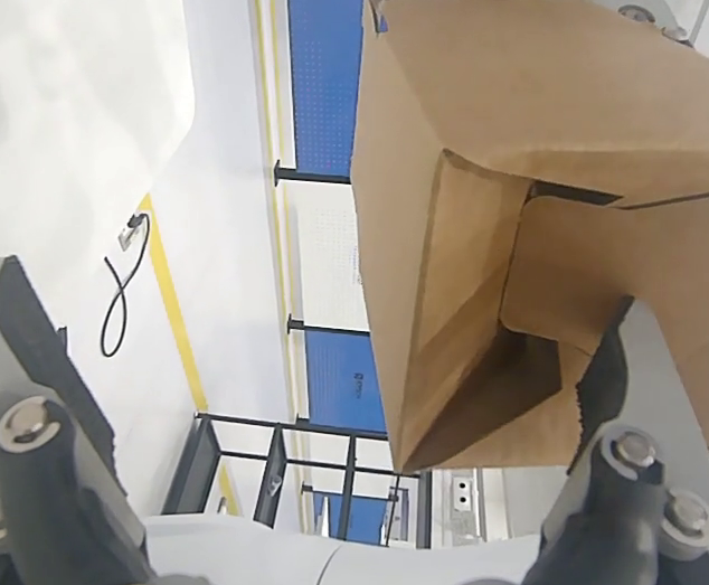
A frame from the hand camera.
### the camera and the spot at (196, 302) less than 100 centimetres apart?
Nope.

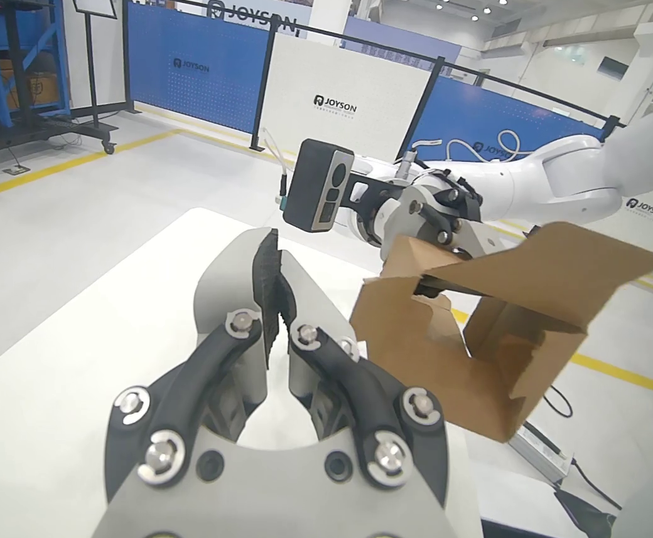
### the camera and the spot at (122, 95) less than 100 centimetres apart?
Nope.

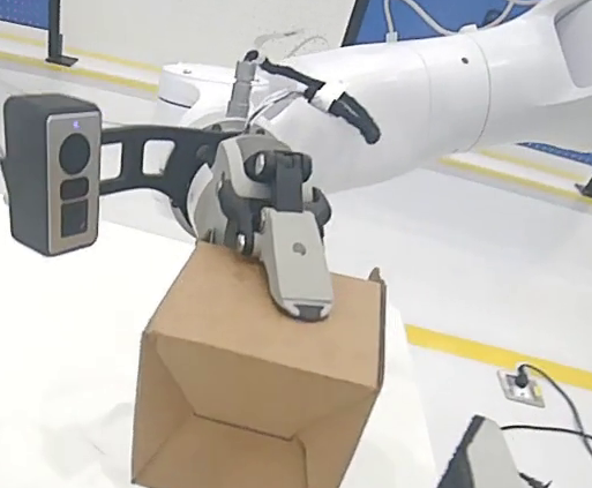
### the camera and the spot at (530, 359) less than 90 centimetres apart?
Nope.

